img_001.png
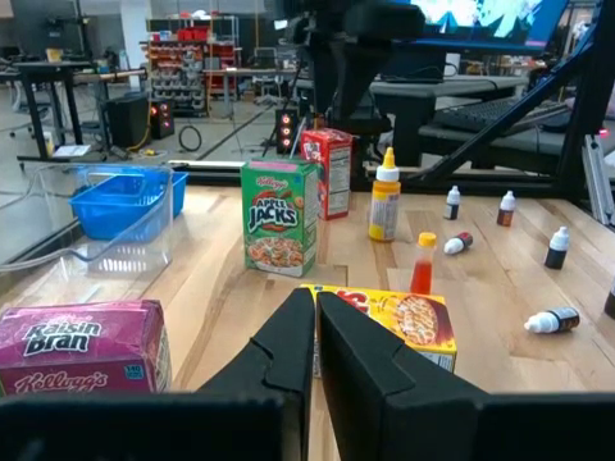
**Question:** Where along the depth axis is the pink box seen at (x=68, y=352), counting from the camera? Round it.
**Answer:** 0.18m

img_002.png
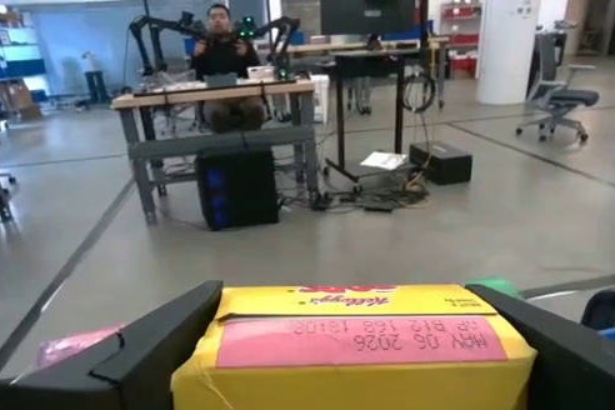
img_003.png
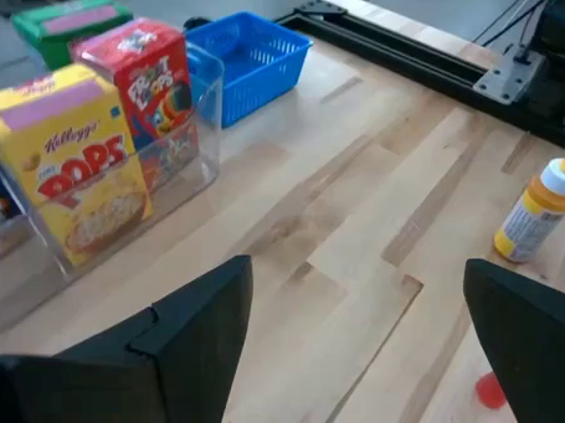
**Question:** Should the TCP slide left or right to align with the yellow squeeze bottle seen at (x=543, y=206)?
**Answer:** right

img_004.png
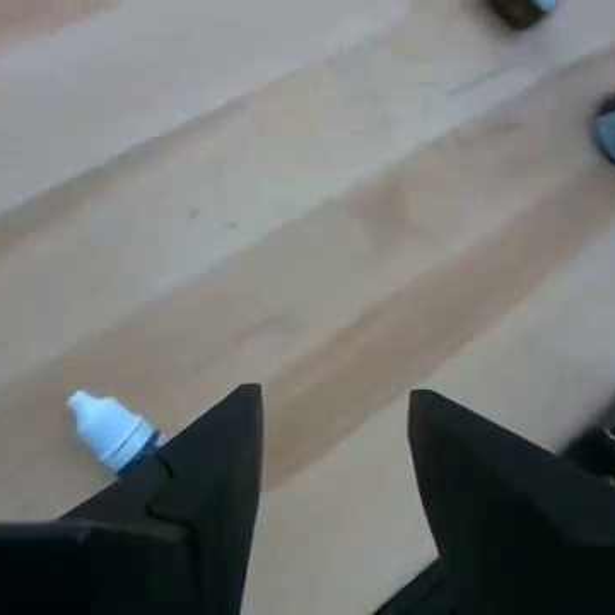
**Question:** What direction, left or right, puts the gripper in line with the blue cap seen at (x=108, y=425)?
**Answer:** left

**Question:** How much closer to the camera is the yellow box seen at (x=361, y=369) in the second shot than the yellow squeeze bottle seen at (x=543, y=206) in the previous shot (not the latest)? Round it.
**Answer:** 0.23m

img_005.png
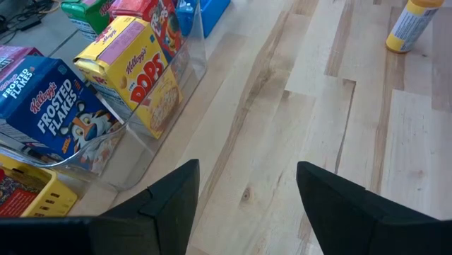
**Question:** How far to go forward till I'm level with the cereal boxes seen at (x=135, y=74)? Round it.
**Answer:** 0.13m

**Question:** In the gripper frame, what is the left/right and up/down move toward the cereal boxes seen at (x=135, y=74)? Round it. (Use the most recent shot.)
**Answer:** left: 0.10m, then up: 0.03m

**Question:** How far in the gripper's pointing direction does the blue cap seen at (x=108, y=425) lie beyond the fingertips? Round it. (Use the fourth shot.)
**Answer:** 0.05m

